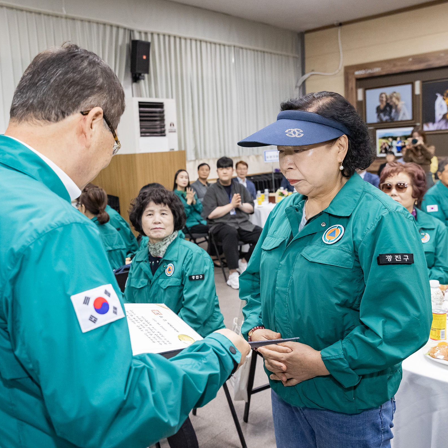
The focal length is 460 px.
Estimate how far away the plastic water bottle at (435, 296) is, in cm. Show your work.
Edges: (436, 279), (438, 309)
True size ≈ 13.5 cm
Apparent size = √((438 - 436)² + (309 - 279)²) = 30 px
Depth = focal length × true size / apparent size = 460 × 13.5 / 30 = 207.0 cm
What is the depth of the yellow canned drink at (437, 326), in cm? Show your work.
Edges: (438, 309), (437, 340)
True size ≈ 12.9 cm
Apparent size = √((438 - 437)² + (340 - 309)²) = 31 px
Depth = focal length × true size / apparent size = 460 × 12.9 / 31 = 191.4 cm
